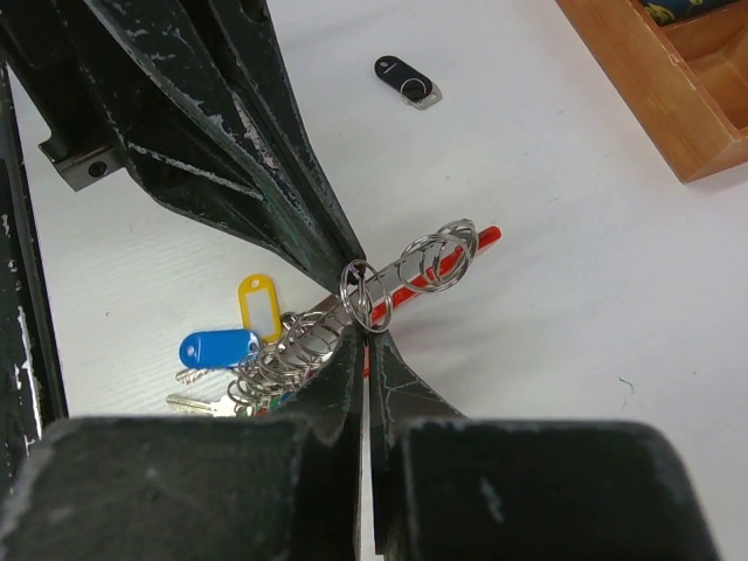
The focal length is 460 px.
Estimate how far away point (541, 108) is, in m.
0.324
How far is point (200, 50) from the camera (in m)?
0.110
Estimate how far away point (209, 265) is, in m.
0.288
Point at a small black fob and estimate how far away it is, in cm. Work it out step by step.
Pixel: (403, 78)
Edges: (378, 57), (433, 103)
Size in pixels = sqrt((433 - 378)**2 + (103 - 57)**2) = 72 px
Real size ~ 5.4 cm
Distance from the camera = focal length * real size / size in pixels = 460 * 5.4 / 72 = 34.5 cm
